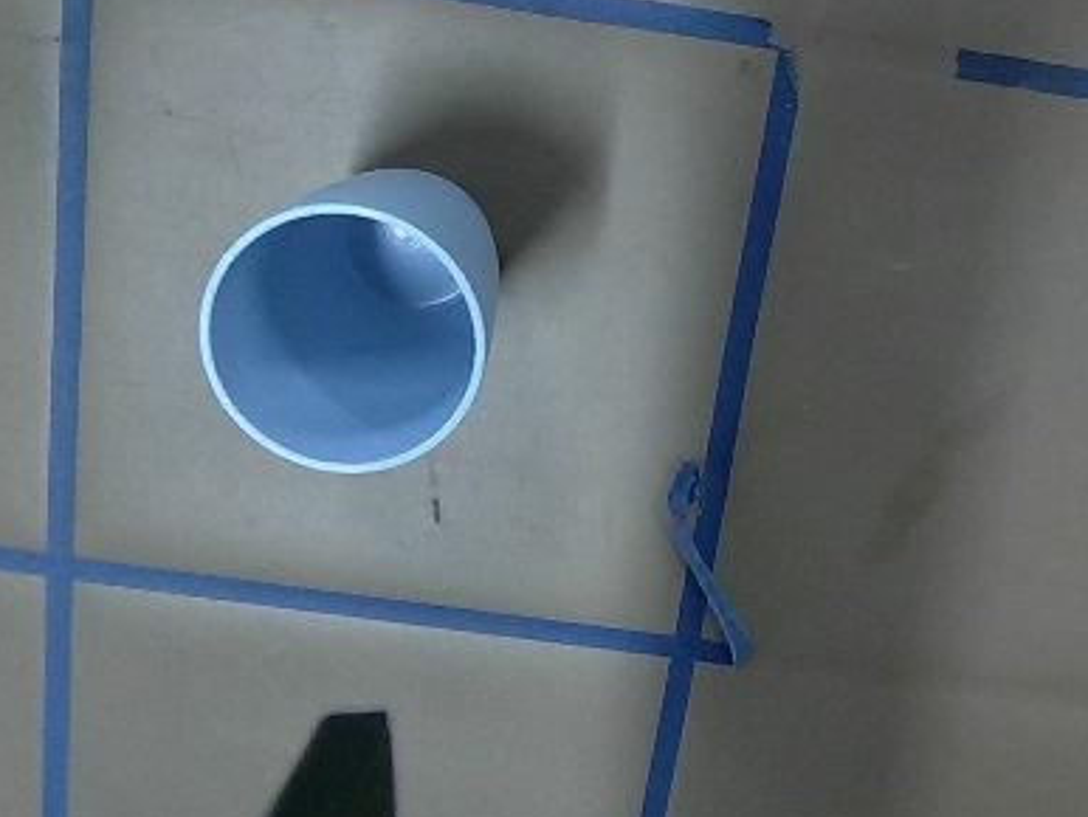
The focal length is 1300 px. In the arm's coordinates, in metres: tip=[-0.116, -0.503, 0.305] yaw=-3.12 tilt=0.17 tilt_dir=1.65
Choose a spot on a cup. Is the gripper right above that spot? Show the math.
Cup: at (348, 311)
Where the gripper would land: (724, 178)
Error right in the image ≈ -0.130 m
Error up in the image ≈ -0.040 m
Image right, in the arm's axes = (cos(yaw), sin(yaw)) = (cos(-3.12), sin(-3.12)) = (-1.000, -0.022)
Image up, in the arm's axes = (-sin(yaw), cos(yaw)) = (0.022, -1.000)
Move = error right * image right + error up * image up = -0.130 * (-1.000, -0.022) + (-0.040) * (0.022, -1.000) = (0.129, 0.043) m
Target = tip + move = (-0.116, -0.503) + (0.129, 0.043) = (0.013, -0.460) m
Distance to move = sqrt(0.129^2 + 0.043^2) = 0.136 m
Lined up (within 0.02 m)? 0.136 >= 0.02, so no
